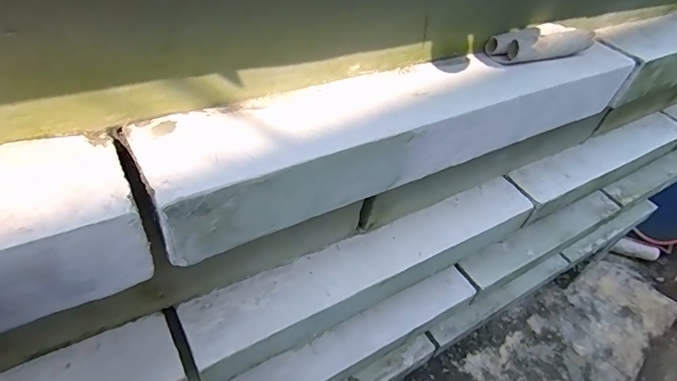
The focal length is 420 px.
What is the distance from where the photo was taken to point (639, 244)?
209.6 cm

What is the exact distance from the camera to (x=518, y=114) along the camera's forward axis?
456 mm

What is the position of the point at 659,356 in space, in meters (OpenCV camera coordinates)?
(1.384, 0.716, 1.792)

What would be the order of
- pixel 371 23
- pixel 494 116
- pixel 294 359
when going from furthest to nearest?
pixel 294 359 → pixel 494 116 → pixel 371 23

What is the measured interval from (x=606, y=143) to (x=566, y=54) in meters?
0.517

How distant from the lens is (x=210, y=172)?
289 millimetres

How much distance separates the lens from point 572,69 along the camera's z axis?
49.0 cm

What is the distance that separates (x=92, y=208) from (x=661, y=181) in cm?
155.2

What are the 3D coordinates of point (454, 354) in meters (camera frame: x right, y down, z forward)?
(0.465, 0.656, 1.660)

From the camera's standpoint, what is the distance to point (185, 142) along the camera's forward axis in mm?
308

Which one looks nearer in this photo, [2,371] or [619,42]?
[2,371]

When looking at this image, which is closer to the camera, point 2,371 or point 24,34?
point 24,34

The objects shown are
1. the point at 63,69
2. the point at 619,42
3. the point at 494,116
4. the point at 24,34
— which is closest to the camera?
the point at 24,34

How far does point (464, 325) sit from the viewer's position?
120.0 centimetres

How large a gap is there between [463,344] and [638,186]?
87.0 cm

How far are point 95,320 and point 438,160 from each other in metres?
0.408

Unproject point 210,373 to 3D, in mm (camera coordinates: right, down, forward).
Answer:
(-148, 211, 481)

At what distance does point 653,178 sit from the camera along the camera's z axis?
1.283m

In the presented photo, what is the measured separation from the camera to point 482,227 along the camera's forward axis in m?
0.676

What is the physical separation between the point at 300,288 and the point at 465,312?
31.76 inches

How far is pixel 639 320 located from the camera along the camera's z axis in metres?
1.870

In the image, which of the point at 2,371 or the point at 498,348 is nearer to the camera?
the point at 2,371

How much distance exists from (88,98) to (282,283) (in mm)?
343
